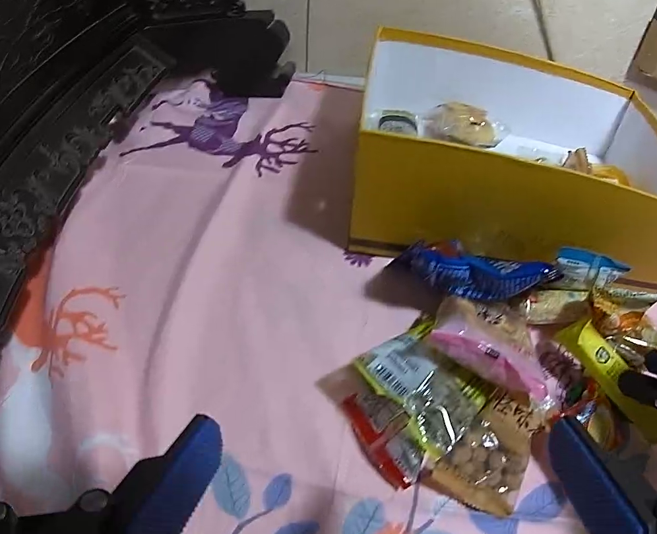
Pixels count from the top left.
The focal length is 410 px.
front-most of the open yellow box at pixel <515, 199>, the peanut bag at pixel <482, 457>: The peanut bag.
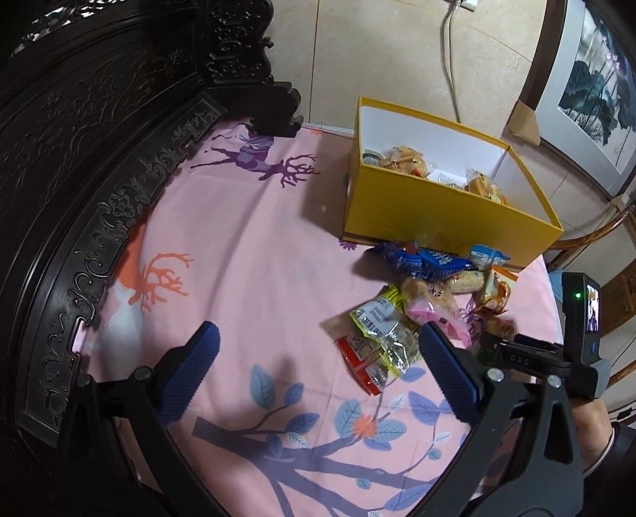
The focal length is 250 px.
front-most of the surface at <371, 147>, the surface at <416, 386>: The surface at <416, 386>.
